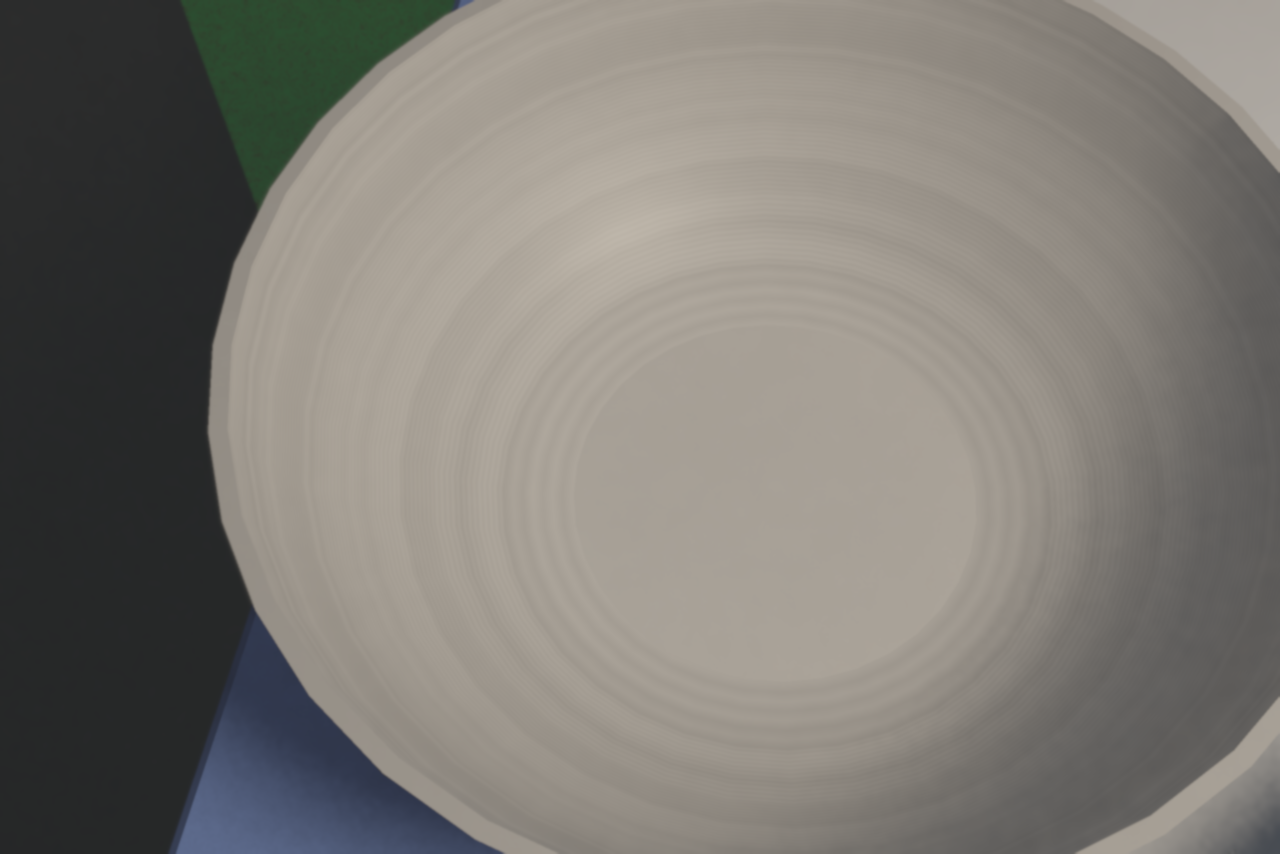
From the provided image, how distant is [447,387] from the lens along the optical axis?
1.003 ft

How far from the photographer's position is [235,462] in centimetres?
25.1

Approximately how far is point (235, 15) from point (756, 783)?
58.06 inches

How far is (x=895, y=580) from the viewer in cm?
29.6

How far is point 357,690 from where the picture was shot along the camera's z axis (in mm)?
244

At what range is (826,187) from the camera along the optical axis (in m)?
0.327

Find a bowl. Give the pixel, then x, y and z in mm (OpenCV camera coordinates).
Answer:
[771, 426], at (26, 0, 313)

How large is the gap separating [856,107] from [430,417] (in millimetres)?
105

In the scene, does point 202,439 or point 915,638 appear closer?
point 915,638

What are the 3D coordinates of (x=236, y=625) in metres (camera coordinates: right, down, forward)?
(-0.218, 0.107, 0.869)

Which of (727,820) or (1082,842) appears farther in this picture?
(727,820)

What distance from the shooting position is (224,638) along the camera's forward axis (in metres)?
0.854

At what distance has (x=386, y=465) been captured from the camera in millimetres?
291

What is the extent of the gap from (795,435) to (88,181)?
0.411 metres

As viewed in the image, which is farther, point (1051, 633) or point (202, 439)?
point (202, 439)

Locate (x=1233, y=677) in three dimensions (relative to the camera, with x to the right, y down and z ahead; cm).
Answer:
(9.1, 3.8, 24.7)

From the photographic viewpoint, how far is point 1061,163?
1.013 feet

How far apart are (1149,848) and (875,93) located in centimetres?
15.1
